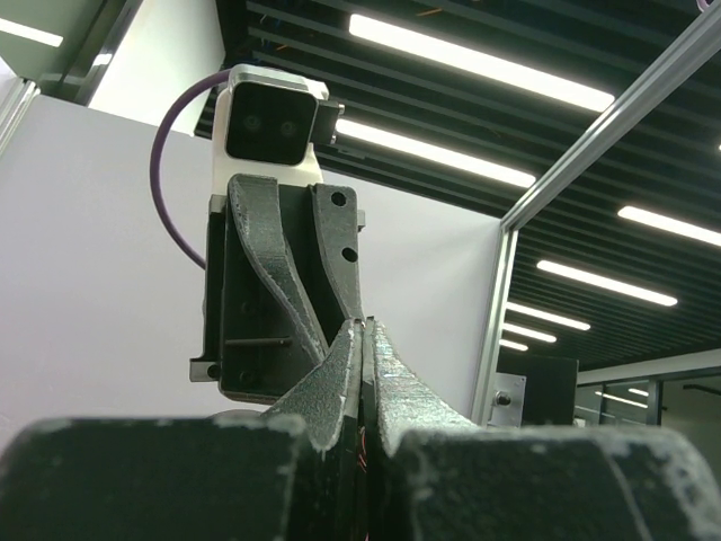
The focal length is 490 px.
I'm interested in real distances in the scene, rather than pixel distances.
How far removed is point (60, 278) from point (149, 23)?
1.181 metres

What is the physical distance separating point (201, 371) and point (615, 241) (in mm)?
3469

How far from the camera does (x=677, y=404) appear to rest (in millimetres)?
4574

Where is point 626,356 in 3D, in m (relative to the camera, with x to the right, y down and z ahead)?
(2.735, 0.886, 4.910)

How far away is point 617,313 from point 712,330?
78.4 centimetres

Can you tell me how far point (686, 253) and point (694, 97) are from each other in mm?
1476

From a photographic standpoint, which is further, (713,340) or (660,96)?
(713,340)

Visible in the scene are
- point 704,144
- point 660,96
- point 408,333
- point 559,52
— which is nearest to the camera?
point 660,96

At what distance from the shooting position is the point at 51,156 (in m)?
0.958

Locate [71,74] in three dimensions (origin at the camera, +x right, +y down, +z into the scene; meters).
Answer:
(-0.858, -0.581, 1.450)

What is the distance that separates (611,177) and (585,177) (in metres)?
0.132

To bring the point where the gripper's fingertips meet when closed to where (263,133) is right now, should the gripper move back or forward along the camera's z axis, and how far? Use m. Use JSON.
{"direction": "forward", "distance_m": 0.095}

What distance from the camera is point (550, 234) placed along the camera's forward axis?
10.883 ft

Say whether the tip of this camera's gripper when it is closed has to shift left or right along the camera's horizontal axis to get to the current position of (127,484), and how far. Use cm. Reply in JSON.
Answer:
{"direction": "left", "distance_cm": 1.6}

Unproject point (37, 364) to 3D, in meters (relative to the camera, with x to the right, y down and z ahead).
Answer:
(-0.558, 0.163, 0.846)

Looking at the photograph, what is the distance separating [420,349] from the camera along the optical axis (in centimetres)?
92.3

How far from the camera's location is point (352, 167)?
10.125 feet

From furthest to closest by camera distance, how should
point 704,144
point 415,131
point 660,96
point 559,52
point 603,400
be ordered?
point 603,400
point 415,131
point 704,144
point 559,52
point 660,96

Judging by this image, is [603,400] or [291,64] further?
[603,400]

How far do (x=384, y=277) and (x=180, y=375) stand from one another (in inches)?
16.30

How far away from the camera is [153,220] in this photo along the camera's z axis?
94.5 cm

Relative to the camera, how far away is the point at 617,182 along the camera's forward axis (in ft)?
8.711

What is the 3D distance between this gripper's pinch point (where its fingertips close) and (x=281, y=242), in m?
0.078

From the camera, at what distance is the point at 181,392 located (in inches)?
33.82

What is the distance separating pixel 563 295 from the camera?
408.6cm

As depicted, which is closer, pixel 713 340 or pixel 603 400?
pixel 713 340

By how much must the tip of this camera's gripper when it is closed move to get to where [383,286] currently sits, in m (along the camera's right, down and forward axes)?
(0.044, 0.013, 0.799)
